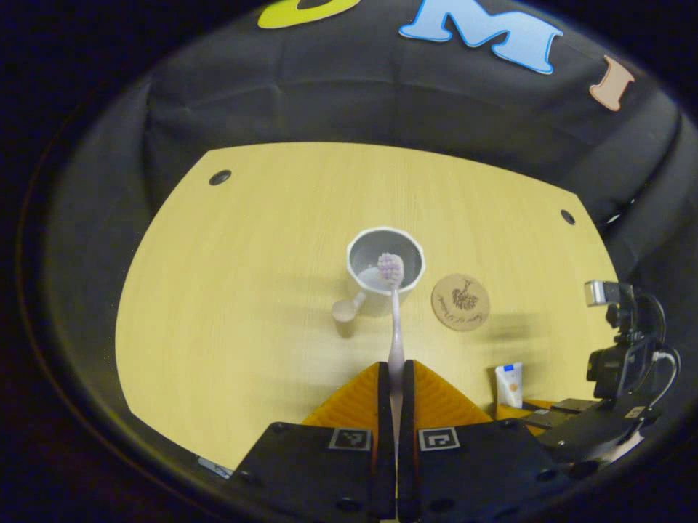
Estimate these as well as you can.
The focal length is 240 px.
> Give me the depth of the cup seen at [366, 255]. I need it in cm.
Approximately 30.5 cm.
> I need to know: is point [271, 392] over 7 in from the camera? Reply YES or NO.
YES
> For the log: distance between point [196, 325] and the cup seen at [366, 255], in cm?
My estimate is 31.0 cm.
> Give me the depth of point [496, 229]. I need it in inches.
15.7 in.
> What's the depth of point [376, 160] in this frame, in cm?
About 51.8 cm from the camera.
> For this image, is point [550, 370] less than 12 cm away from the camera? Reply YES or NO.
NO
